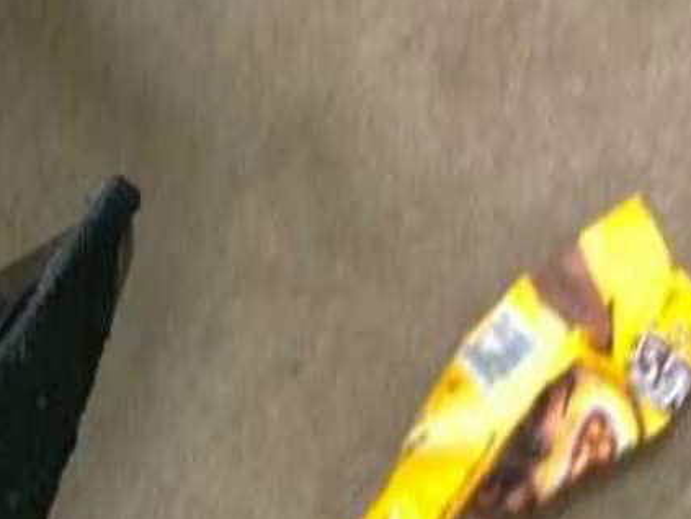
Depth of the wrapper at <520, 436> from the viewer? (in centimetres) Roughly 30.8 cm.
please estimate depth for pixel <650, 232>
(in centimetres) Roughly 32.5 cm.
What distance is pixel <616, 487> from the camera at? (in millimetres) Roughly 327 mm.
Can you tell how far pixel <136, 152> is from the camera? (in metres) Roughly 0.403 m.
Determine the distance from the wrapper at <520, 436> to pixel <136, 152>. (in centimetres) Roughly 21.5 cm.
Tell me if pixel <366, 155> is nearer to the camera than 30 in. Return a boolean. True
